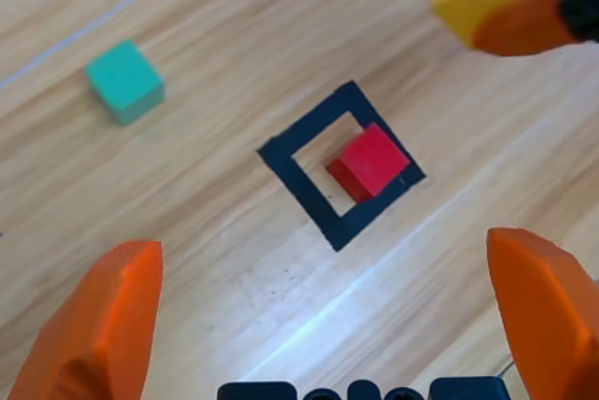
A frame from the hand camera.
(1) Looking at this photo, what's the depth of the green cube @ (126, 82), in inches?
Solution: 15.1 inches
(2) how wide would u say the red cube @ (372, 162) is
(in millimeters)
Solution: 51 millimeters
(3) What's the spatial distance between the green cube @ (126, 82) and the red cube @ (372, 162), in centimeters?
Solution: 18.5 centimeters
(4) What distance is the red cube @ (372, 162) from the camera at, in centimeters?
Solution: 41.3 centimeters
